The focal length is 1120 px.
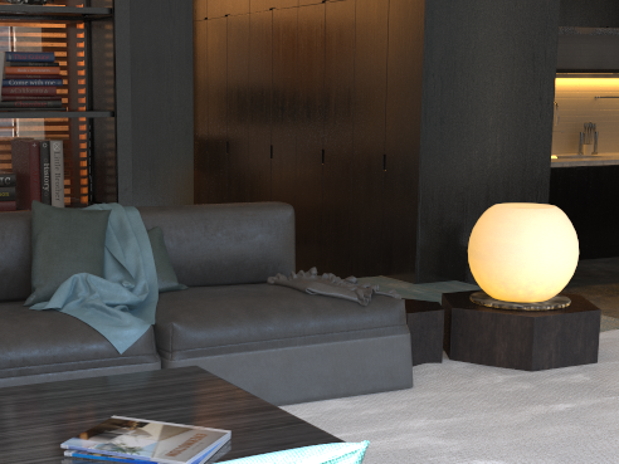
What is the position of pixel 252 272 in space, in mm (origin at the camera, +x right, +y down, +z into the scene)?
(-235, 165, 4561)

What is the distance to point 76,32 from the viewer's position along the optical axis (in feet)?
20.2

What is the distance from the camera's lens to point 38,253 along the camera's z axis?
399 cm

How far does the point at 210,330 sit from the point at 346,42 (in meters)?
3.85

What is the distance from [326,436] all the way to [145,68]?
136 inches

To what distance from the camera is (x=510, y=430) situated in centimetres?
383

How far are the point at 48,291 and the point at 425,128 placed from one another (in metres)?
3.34

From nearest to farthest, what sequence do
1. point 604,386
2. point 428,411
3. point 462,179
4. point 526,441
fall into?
point 526,441 < point 428,411 < point 604,386 < point 462,179

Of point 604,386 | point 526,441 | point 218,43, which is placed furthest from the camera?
point 218,43

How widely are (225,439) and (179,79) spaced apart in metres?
3.52

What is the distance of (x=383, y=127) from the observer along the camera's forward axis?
7.05 meters

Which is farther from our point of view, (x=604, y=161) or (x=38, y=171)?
(x=604, y=161)

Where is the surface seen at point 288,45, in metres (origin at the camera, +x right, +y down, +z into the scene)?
(-0.15, -1.30, 8.01)

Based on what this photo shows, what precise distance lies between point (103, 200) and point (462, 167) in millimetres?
2194

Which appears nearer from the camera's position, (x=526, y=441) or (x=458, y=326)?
(x=526, y=441)

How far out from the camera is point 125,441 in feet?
8.27

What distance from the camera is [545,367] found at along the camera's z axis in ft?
15.4

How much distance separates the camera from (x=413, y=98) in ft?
22.2

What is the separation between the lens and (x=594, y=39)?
39.9 feet

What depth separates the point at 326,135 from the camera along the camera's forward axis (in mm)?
7628

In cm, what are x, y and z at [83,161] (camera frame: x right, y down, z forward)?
(-128, -40, 627)

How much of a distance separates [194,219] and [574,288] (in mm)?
5665

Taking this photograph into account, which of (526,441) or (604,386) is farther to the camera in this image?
(604,386)
